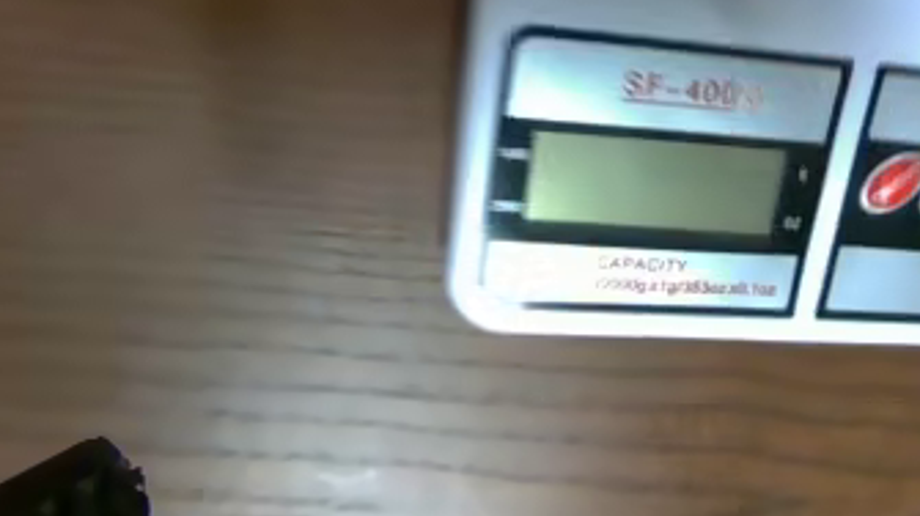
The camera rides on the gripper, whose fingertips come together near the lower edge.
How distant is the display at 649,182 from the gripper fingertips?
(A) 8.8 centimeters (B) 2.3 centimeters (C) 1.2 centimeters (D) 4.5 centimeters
A
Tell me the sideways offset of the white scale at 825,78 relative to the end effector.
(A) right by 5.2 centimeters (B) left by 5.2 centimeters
A
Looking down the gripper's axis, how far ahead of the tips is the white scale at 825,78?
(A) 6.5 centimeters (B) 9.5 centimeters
B
